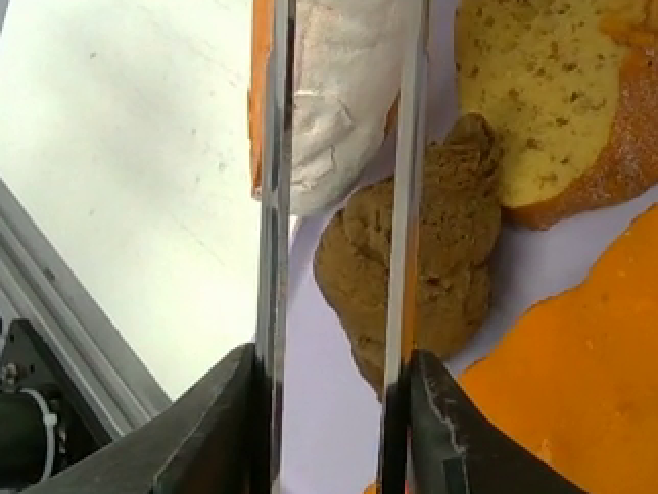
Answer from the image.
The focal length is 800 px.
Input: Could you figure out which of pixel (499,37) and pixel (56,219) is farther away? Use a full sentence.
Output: Of pixel (499,37) and pixel (56,219), the more distant from the viewpoint is pixel (56,219).
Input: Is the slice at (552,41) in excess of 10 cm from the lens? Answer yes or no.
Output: Yes.
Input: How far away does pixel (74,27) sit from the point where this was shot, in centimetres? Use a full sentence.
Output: The distance between the lens and pixel (74,27) is 56.9 cm.
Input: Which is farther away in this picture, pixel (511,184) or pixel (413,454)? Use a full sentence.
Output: Measured from the camera, the farther of pixel (511,184) and pixel (413,454) is pixel (511,184).
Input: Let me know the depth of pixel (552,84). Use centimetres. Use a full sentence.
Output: Along the camera's viewing axis, pixel (552,84) is 26.4 cm out.
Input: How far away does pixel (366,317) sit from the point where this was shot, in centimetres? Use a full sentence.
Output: Looking through the camera, pixel (366,317) is about 27.0 cm away.
